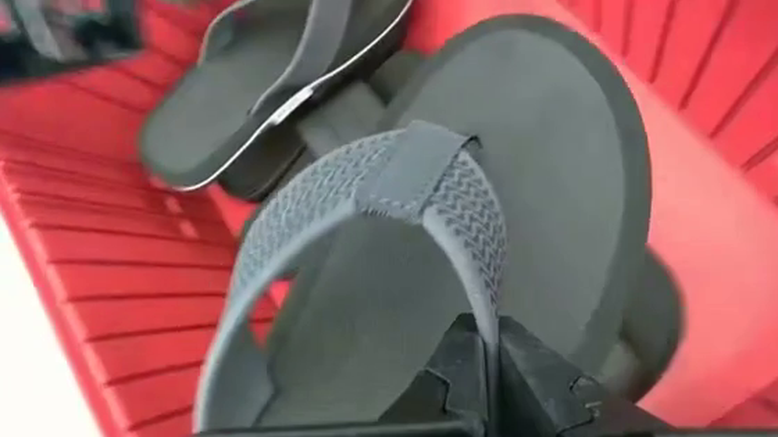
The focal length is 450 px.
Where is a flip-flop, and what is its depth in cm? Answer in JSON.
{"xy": [502, 125], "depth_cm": 16.1}
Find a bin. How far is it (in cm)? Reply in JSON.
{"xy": [757, 74], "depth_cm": 23.9}
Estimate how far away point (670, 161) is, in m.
0.347
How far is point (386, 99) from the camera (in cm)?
40.0
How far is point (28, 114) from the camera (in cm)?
33.1
